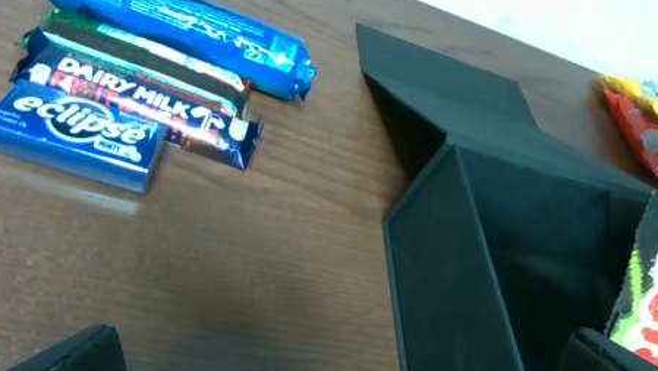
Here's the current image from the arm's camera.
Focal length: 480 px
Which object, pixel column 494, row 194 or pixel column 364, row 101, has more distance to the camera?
pixel column 364, row 101
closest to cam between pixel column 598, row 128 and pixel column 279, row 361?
pixel column 279, row 361
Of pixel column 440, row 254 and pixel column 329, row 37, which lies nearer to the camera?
pixel column 440, row 254
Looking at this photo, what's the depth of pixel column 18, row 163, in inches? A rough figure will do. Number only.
10
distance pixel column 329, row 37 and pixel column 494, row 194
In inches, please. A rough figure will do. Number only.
9
